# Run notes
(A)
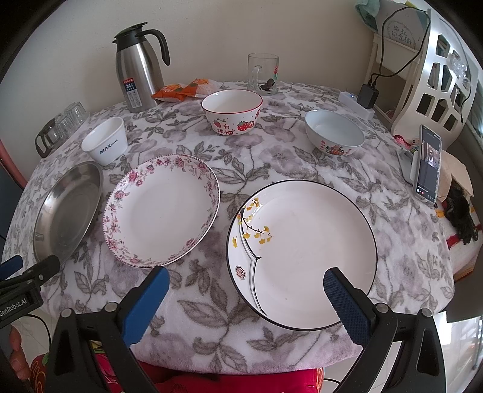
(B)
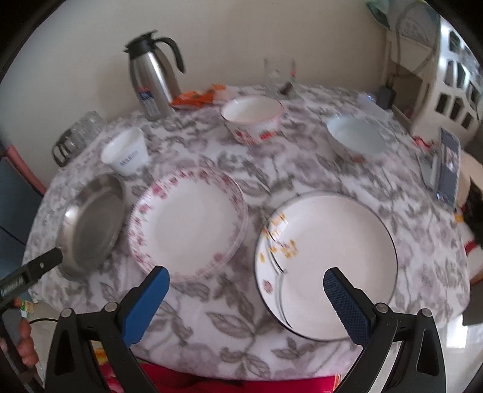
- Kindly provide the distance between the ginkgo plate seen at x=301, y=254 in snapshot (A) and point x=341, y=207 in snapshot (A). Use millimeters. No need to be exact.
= 84
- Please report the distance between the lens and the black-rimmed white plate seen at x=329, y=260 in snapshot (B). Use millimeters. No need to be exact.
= 212
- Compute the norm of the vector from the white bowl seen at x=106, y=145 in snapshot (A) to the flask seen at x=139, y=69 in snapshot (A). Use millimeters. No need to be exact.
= 248
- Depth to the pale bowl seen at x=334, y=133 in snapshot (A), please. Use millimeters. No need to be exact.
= 307
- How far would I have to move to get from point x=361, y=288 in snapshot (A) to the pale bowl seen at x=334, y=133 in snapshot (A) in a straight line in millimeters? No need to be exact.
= 279
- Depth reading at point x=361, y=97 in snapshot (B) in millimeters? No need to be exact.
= 384
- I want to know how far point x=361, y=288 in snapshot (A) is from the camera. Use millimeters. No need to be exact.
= 172
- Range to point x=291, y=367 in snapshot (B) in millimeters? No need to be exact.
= 152
